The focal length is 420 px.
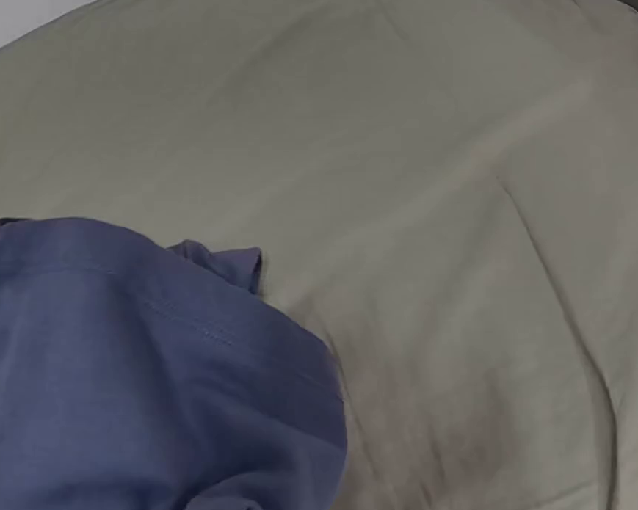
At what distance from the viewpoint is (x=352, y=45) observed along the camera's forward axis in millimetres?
389

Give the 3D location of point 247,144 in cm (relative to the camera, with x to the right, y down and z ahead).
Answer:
(-4.6, -7.8, 28.7)

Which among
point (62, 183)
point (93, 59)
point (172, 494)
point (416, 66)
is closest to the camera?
point (172, 494)

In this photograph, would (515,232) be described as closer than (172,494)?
No

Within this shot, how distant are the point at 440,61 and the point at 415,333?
0.288 m

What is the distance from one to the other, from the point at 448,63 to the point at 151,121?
264mm

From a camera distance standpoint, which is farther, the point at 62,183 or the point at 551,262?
the point at 62,183

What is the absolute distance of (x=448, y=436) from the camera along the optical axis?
0.510ft

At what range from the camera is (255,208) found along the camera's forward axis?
0.243 metres

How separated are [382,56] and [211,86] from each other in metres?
0.156

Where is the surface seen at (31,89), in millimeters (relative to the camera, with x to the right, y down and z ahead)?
(-346, -245, 440)

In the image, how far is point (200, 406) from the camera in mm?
112

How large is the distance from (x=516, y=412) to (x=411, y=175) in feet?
0.488

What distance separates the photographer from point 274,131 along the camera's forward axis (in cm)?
29.4

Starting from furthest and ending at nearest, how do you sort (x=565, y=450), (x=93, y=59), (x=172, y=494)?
(x=93, y=59), (x=565, y=450), (x=172, y=494)

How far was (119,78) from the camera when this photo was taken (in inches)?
15.64

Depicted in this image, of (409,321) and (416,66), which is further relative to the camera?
(416,66)

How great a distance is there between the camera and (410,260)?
21.4 cm

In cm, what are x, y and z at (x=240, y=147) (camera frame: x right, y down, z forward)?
(-5.0, -7.6, 28.5)

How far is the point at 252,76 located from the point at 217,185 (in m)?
0.150

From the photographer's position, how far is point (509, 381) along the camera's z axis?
171 mm

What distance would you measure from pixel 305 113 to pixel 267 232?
0.124 meters

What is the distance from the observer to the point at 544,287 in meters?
0.205
